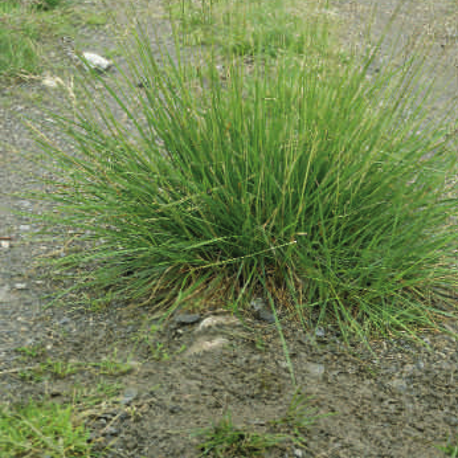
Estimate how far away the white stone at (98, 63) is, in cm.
487.7
